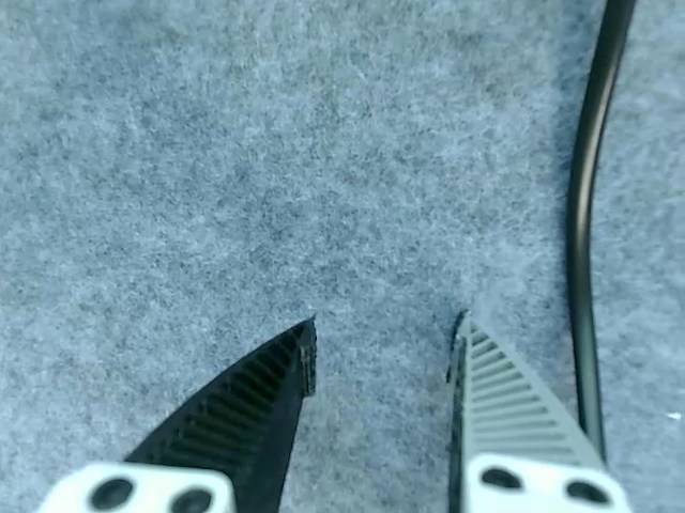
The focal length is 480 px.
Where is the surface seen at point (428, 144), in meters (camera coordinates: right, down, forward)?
(0.023, -0.030, 0.128)

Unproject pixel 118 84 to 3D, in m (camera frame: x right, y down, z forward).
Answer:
(-0.067, -0.053, 0.146)

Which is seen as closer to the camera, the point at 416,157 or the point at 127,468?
the point at 127,468

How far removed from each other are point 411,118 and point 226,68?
0.178ft

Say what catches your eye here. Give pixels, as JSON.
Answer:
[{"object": "black cable", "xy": [583, 214]}]

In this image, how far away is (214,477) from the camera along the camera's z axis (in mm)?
75

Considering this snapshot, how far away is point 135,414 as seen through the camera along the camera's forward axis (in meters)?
0.174

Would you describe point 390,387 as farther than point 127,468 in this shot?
Yes

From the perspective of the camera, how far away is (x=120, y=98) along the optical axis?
14.7 cm

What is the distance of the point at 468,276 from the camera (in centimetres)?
13.3

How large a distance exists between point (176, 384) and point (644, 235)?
5.81 inches

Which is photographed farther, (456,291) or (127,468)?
(456,291)

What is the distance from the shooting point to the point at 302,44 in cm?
13.0

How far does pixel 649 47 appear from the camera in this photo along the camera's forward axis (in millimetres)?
113

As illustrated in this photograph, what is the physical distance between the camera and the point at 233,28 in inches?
5.27

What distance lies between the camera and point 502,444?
8.4 cm

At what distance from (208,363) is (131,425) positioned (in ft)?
0.143

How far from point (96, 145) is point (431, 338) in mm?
119
